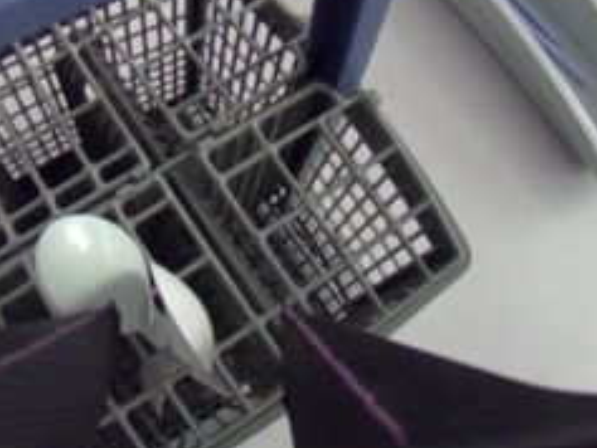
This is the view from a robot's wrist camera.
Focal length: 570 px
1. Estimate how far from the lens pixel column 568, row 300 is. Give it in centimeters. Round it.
approx. 30 cm
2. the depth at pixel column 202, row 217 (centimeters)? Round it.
approx. 15 cm
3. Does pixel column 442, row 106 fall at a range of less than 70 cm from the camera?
yes
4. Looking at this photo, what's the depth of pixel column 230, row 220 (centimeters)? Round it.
approx. 16 cm
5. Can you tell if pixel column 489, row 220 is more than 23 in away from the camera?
no
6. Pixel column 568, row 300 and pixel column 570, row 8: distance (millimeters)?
approx. 192 mm
